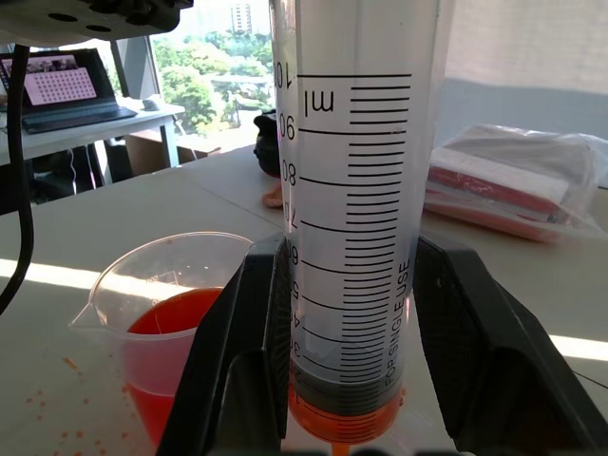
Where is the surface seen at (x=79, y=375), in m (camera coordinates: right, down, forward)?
(-0.168, 0.112, 0.280)

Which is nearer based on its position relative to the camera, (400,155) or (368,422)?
(400,155)

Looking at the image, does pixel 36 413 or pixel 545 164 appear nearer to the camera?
pixel 36 413

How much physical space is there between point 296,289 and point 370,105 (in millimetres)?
47

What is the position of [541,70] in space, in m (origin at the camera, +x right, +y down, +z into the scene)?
(0.444, -0.292, 0.683)

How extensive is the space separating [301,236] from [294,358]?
0.036 m

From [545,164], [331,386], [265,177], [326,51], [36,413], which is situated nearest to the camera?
[326,51]

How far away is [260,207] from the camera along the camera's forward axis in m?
0.539

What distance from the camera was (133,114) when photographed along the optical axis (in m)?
1.043

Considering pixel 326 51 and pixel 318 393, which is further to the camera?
pixel 318 393

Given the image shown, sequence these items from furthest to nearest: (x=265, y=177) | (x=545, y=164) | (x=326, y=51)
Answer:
(x=265, y=177) > (x=545, y=164) > (x=326, y=51)

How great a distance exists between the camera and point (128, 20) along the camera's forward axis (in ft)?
0.345

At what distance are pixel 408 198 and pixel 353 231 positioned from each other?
0.046 feet

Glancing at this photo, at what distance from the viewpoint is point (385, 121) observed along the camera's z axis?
0.073 meters

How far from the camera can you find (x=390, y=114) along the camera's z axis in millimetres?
73

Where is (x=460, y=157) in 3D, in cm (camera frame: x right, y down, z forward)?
(20.9, -9.4, 48.9)

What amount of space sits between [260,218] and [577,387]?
0.463 m

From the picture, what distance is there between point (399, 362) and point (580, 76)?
0.773 metres

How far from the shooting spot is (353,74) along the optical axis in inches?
2.75

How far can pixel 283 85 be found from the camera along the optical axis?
0.078 meters

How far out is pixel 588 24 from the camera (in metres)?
0.614

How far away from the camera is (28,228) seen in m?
0.189
